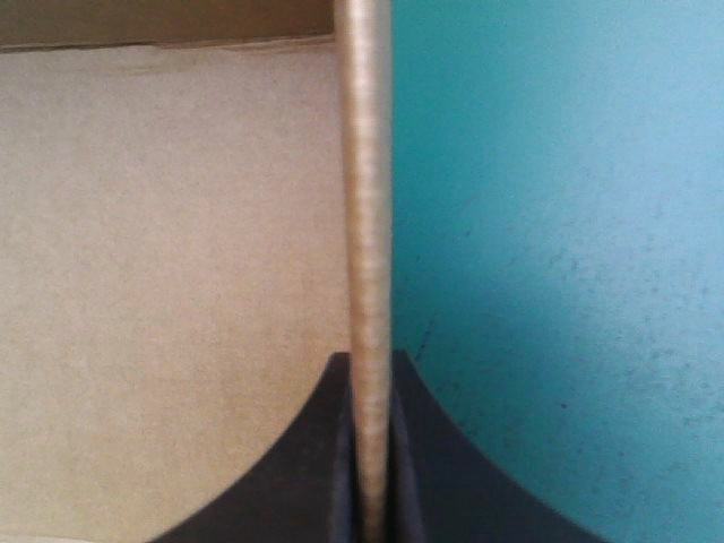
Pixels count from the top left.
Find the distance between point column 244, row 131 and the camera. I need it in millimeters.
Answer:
Depth: 188 mm.
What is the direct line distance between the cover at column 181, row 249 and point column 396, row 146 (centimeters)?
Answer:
~20.3 cm
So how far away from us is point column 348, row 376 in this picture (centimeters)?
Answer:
It's about 10.4 cm away.
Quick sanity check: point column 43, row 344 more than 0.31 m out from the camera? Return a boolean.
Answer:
False
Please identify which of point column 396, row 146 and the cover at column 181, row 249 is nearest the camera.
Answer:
That's the cover at column 181, row 249.
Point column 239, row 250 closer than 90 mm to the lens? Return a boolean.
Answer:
False
